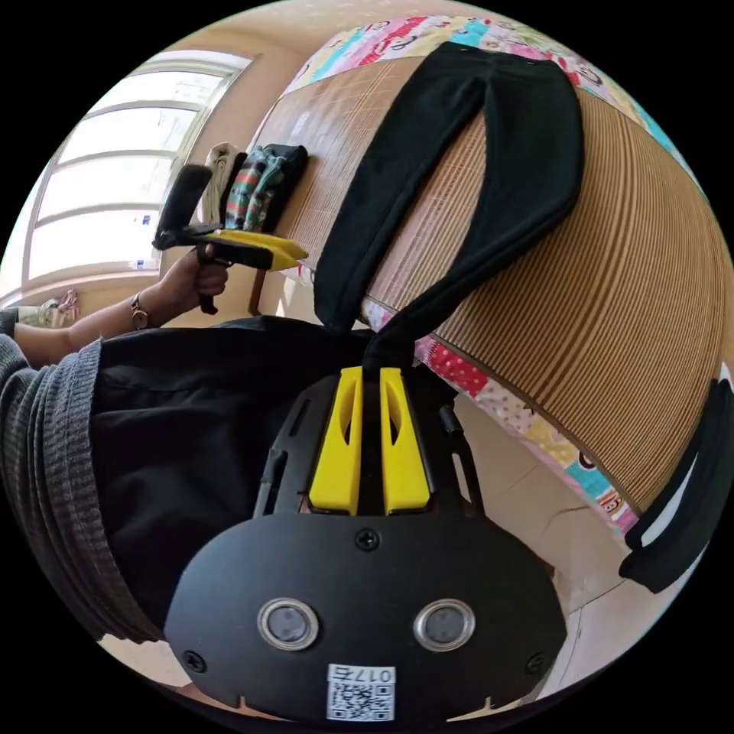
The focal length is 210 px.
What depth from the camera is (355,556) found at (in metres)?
0.041

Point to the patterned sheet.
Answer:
[535, 428]

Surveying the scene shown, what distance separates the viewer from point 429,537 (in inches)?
1.74
